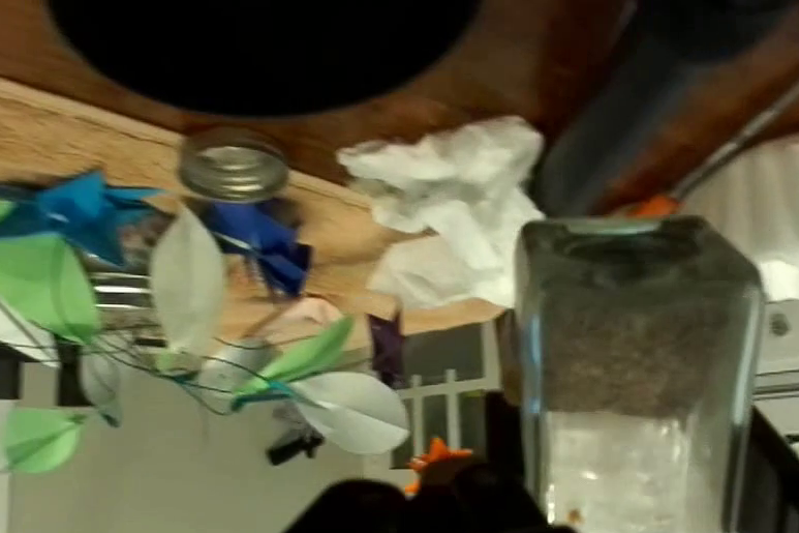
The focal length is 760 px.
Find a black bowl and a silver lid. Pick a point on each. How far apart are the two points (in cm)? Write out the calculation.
Black bowl: pixel (229, 48), depth ≈ 19.6 cm
Silver lid: pixel (229, 167), depth ≈ 31.5 cm
Difference across the image ≈ 3.9 cm
Depth difference = 31.5 - 19.6 = 11.9 cm
Total distance = √(difference across the image² + depth difference²) = √(3.9² + 11.9²) = 12.5 cm
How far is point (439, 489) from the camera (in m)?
0.13
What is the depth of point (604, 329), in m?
0.14
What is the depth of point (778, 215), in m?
0.29
